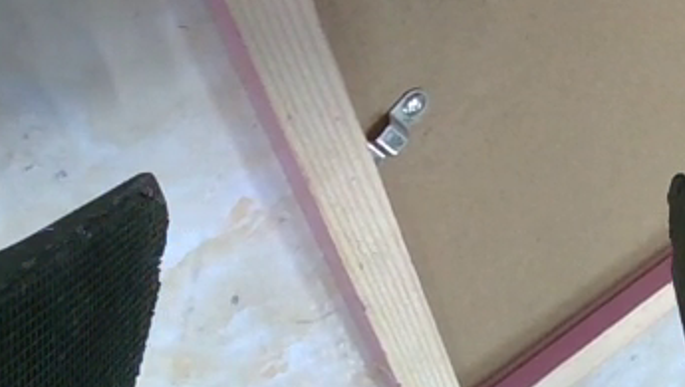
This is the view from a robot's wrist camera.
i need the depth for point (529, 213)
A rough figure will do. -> The distance from the camera to point (529, 213) is 24 cm.
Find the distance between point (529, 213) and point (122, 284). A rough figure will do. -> In the real scene, point (529, 213) and point (122, 284) are separated by 14 cm, point to point.
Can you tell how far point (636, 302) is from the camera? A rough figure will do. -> The z-distance from the camera to point (636, 302) is 28 cm.
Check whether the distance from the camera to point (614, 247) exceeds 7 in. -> Yes.
